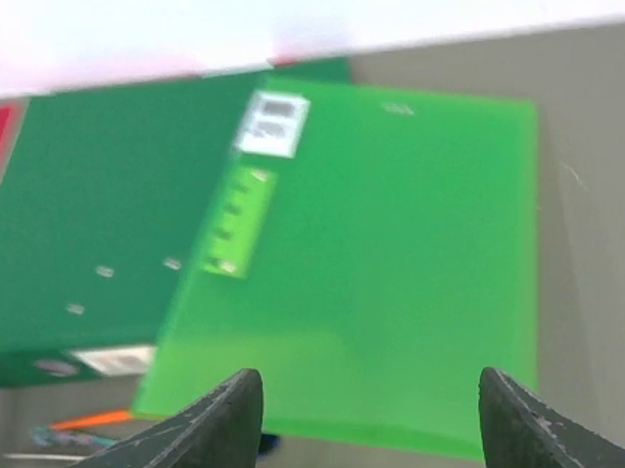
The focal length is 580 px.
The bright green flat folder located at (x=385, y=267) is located 10.1 inches from the end effector's fingertips.
